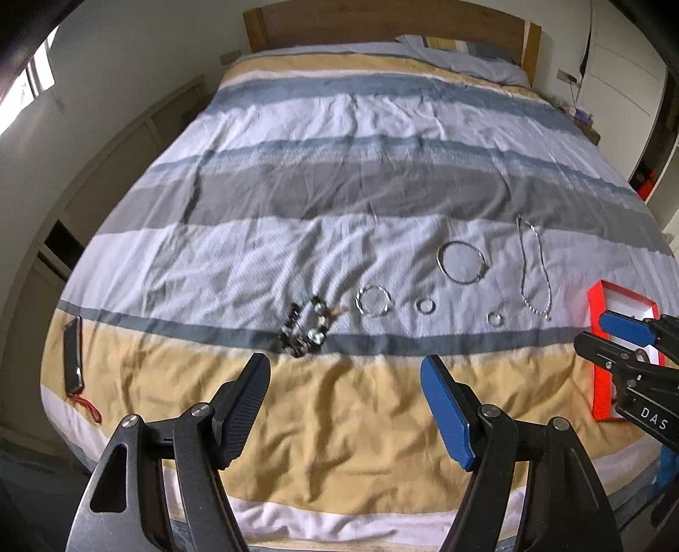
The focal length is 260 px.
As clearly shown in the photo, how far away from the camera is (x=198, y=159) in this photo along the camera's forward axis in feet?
1.688

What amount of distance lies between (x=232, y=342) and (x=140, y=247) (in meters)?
0.305

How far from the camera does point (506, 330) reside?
0.875ft

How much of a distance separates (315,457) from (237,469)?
3.58 inches

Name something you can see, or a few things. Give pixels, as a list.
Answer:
- dark beaded bracelet [306, 325]
- silver chain necklace [534, 268]
- twisted silver ring-bracelet [374, 300]
- red-rimmed white box [595, 306]
- silver bangle [462, 261]
- wooden headboard [382, 21]

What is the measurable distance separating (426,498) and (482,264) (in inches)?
11.41

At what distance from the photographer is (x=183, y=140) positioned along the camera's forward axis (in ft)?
2.006

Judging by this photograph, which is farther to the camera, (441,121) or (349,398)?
(441,121)

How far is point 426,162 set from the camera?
0.436 m

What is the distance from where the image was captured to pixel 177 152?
0.572m

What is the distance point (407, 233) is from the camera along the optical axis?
34.7 centimetres

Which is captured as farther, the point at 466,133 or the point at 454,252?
the point at 466,133

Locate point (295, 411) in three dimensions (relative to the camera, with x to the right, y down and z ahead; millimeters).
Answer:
(-50, 124, 243)

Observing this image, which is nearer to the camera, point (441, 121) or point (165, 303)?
point (165, 303)

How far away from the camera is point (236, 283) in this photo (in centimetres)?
32.4

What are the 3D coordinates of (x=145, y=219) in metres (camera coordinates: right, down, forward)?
(-0.424, -0.148, 0.422)

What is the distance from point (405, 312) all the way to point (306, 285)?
0.400 ft

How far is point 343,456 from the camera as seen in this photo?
0.218 metres
